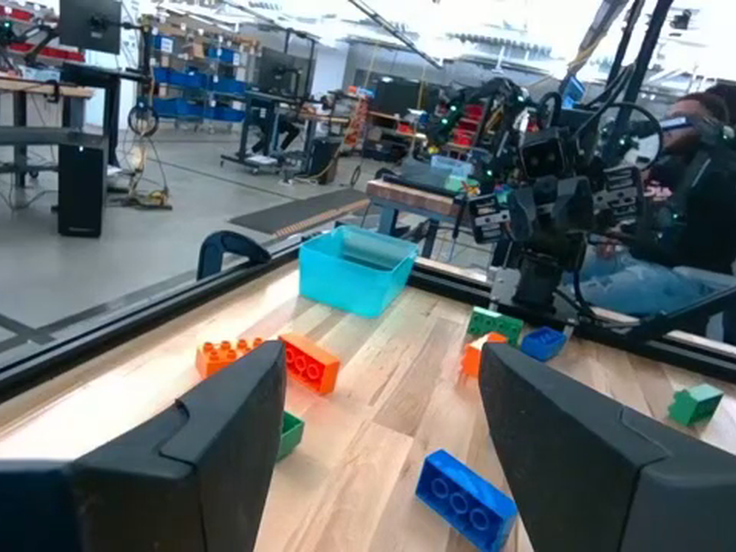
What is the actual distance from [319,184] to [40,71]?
289.0cm

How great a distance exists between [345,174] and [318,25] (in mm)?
1505

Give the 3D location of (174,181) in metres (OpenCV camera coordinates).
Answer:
(-1.967, -0.955, 4.953)

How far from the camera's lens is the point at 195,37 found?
4.697 metres

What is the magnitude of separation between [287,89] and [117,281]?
312.1 centimetres

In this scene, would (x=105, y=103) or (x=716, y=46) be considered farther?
(x=716, y=46)

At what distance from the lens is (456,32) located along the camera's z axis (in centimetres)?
463.6

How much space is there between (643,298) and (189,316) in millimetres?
602

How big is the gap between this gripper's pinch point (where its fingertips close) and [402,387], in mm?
390

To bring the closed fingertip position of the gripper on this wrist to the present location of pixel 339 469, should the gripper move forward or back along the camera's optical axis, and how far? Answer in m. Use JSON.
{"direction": "forward", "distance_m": 0.247}

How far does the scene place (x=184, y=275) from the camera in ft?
9.831

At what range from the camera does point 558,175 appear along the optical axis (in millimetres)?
577

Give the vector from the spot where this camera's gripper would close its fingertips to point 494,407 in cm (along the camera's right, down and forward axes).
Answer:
(2.0, 0.6, -0.9)

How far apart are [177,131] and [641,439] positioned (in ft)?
20.200

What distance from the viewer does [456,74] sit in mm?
4846

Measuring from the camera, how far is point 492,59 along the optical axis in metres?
4.666

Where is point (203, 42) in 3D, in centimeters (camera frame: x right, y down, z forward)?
(-159.7, -226.3, 473.8)

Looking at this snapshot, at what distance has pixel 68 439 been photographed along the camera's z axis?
32.5 centimetres

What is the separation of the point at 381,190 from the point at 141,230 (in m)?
2.419

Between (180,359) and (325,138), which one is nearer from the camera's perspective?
(180,359)

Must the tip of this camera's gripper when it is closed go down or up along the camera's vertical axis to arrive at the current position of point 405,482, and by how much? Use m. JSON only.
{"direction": "down", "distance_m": 0.130}

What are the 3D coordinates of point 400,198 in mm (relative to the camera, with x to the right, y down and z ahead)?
(121, -290, 1877)

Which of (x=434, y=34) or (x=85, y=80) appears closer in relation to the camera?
(x=85, y=80)

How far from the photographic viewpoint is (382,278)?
61.6 cm

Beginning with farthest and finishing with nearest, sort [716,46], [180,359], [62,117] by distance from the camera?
1. [716,46]
2. [62,117]
3. [180,359]

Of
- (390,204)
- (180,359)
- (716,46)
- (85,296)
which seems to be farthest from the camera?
(716,46)

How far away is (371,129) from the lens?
17.012 ft
